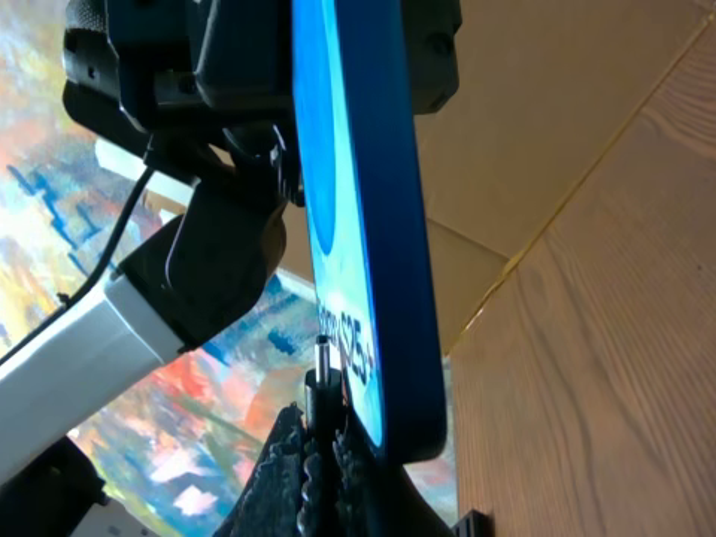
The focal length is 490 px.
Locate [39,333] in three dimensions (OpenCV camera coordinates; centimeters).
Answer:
(-18.5, 3.8, 26.3)

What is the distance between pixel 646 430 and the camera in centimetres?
40.2

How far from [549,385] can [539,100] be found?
0.376m

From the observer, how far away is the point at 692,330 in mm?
409

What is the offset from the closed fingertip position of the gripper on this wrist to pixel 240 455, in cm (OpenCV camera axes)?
(-26.4, 40.1, 101.0)

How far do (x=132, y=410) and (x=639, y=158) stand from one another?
110.0cm

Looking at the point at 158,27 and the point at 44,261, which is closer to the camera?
the point at 158,27

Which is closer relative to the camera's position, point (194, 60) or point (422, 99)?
point (194, 60)

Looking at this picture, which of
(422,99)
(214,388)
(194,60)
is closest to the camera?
(194,60)

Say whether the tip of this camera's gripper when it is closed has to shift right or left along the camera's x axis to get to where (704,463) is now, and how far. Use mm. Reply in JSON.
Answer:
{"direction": "right", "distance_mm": 240}

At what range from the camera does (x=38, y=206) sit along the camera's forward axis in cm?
86.9

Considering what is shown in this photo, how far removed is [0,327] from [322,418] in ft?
4.090

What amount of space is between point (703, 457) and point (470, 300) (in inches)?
19.08

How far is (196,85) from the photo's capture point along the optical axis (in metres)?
0.126

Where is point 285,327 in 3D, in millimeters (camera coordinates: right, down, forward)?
(-140, 112, 915)

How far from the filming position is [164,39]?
0.447ft

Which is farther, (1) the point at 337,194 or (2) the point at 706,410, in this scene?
(2) the point at 706,410

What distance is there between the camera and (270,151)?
0.194 meters

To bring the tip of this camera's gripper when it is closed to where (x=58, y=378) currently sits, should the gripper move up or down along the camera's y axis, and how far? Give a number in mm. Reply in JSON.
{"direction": "down", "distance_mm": 26}

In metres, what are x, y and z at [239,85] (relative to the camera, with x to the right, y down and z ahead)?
(-0.031, -0.048, 0.124)

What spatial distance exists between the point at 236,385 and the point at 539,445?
66.5 cm

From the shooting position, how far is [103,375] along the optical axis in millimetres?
251

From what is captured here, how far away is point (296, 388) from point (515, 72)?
68.7 centimetres

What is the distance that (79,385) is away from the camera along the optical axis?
0.253m

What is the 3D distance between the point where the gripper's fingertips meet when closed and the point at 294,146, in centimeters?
11.3

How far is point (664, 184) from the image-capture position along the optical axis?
537mm

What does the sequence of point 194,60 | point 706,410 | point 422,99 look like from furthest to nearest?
point 706,410 → point 422,99 → point 194,60
